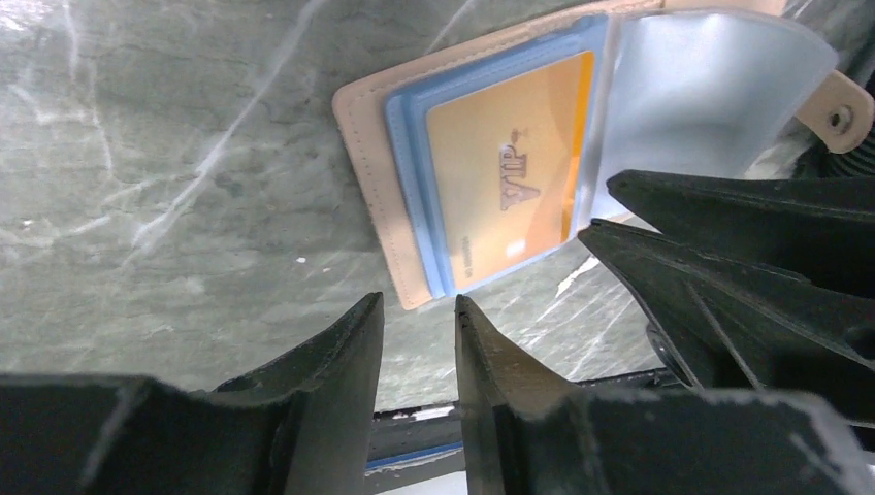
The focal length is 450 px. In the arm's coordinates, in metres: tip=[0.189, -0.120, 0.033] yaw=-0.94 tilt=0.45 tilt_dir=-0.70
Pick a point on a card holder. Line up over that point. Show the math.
Card holder: at (490, 193)
Spot straight below the gripper: (392, 255)
Offset right in the image ~ 0.033 m
Offset up in the image ~ 0.024 m
Image right, in the arm's axes = (cos(yaw), sin(yaw)) = (cos(-0.94), sin(-0.94)) = (0.590, -0.808)
Image up, in the arm's axes = (-sin(yaw), cos(yaw)) = (0.808, 0.590)
Move = offset right * image right + offset up * image up = 0.033 * (0.590, -0.808) + 0.024 * (0.808, 0.590) = (0.039, -0.013) m
Target = tip + move = (0.189, -0.120) + (0.039, -0.013) = (0.228, -0.133) m
Distance to move = sqrt(0.039**2 + (-0.013)**2) = 0.041 m
Lined up before moving (within 0.02 m)? 0.041 >= 0.02, so no
